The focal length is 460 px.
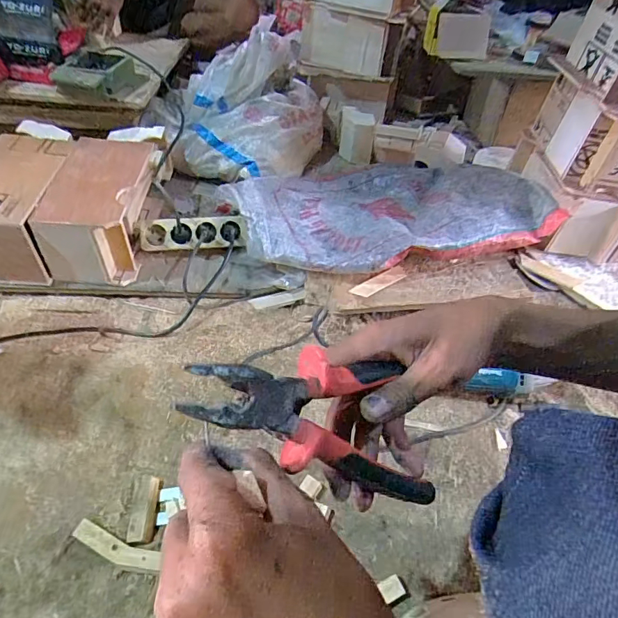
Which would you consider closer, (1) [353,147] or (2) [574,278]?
(2) [574,278]

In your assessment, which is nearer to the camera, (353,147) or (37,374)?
(37,374)

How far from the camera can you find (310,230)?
2.738ft

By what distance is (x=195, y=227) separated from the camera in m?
0.833

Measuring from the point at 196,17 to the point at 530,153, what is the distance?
0.856m

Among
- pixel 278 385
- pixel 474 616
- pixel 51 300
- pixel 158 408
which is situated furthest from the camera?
pixel 51 300

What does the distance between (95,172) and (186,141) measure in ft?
0.759

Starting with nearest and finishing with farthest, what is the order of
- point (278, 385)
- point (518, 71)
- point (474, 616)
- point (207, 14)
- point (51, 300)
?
point (278, 385)
point (474, 616)
point (51, 300)
point (518, 71)
point (207, 14)

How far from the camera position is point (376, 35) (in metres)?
1.130

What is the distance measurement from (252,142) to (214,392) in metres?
0.545

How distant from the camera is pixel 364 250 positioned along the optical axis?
2.506ft

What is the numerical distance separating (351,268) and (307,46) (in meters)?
0.745

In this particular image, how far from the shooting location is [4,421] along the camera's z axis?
0.609m

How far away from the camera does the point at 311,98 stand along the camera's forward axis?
108.3cm

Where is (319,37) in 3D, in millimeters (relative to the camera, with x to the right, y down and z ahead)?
(27, -684, 1158)

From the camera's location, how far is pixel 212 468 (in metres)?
0.213

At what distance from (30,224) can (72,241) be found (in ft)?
0.207

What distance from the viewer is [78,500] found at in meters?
0.571

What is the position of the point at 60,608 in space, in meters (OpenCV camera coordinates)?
(-0.269, 0.324, 0.498)

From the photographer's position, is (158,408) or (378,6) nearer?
(158,408)

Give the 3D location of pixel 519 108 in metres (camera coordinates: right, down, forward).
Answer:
(0.499, -0.474, 1.091)

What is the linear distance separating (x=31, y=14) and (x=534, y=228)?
99.6 cm

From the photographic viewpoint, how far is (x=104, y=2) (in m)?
1.059
